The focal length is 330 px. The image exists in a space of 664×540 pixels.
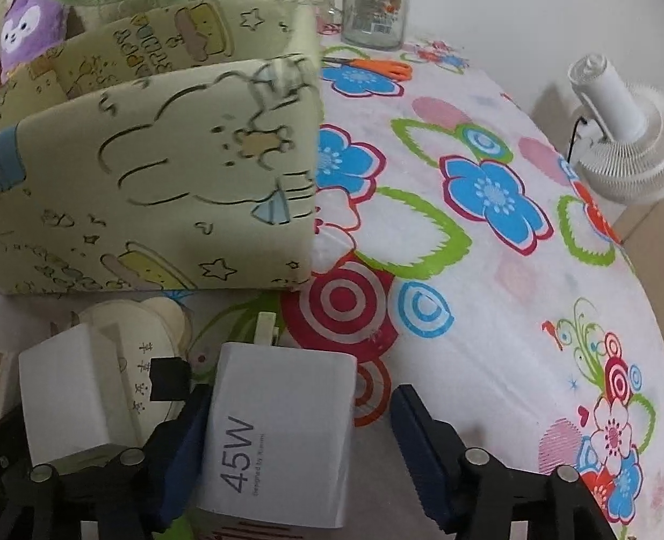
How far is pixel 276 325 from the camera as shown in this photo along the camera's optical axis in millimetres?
135

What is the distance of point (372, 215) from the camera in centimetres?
17.2

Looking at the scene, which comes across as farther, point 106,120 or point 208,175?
point 208,175

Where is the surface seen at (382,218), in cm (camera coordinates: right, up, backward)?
(2.6, 2.7, -17.2)

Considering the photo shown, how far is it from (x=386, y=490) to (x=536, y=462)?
7.1cm

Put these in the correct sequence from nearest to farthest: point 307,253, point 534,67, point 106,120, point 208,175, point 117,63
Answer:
1. point 106,120
2. point 208,175
3. point 307,253
4. point 117,63
5. point 534,67

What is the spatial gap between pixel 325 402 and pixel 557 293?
0.146 metres

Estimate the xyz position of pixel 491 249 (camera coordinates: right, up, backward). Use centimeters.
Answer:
(8.7, 1.3, -16.6)

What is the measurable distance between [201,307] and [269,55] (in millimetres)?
159

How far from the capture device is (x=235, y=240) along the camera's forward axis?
0.106 m

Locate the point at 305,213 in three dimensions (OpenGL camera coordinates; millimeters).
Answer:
(-8, 18, -102)

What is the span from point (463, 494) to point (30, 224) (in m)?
0.161

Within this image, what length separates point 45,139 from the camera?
0.059 meters

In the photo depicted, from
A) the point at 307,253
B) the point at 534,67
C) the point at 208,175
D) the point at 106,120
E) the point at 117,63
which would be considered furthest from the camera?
the point at 534,67

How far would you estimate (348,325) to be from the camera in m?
0.137

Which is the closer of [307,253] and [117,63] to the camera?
[307,253]

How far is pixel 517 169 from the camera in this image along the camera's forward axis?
21.5 centimetres

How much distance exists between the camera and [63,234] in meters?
0.091

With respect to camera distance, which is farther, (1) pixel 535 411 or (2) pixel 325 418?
(1) pixel 535 411

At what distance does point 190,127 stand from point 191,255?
53 millimetres

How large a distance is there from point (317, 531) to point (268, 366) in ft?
0.212

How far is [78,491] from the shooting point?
0.154ft

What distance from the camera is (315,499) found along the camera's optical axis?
0.257ft
